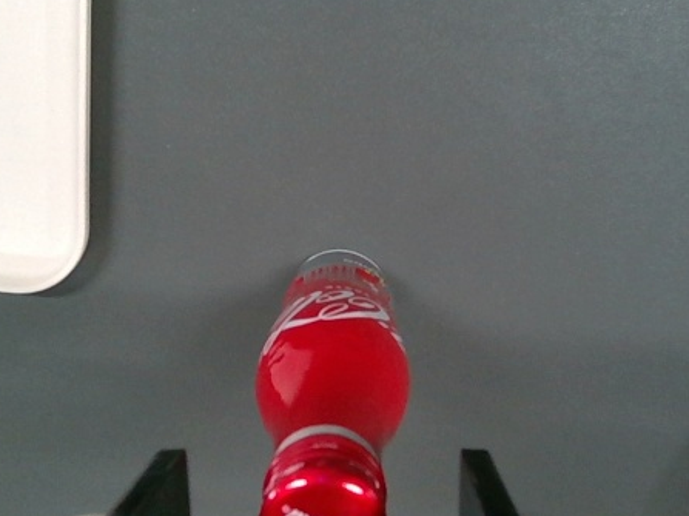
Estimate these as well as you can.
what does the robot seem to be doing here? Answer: probably lining up to grab a bottle, or just letting go of it
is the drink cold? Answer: can't tell from a photo
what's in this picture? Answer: a red bottle with white lettering stands on a grey surface between two dark gripper fingers, with part of a white tray-like thing in the top left corner.
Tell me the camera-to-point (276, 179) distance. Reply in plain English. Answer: Roughly 29.1 centimeters.
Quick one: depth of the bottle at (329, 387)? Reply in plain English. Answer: 16.5 centimeters.
